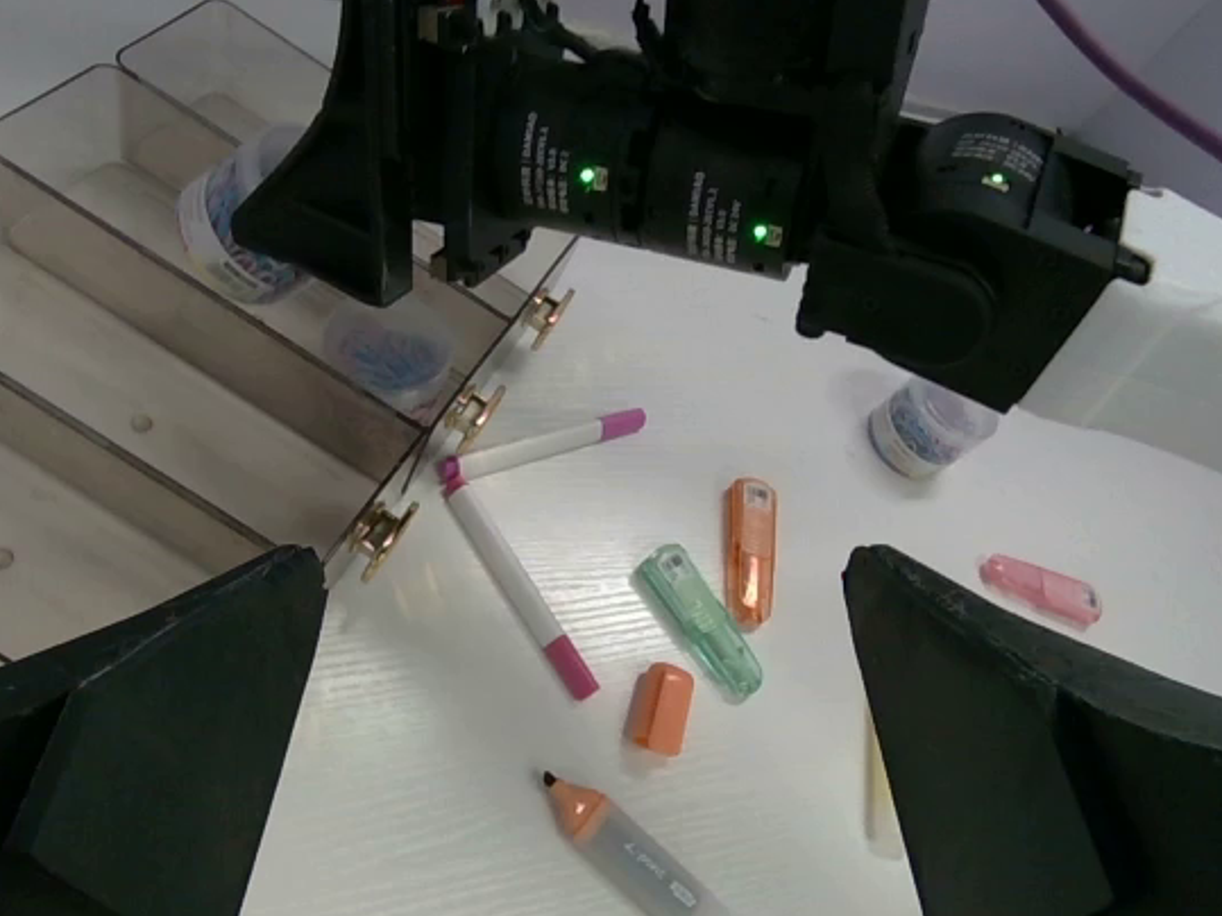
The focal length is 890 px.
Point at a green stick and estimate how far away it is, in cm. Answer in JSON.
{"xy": [697, 620], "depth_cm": 44.4}
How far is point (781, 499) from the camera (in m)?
0.516
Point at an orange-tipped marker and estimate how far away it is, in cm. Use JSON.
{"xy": [631, 860], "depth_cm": 37.5}
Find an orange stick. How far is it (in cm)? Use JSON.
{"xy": [751, 552], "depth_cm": 47.6}
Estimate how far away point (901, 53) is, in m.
0.232
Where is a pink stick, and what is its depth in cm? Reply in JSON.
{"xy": [1039, 588], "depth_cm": 55.5}
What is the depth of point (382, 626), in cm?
39.1
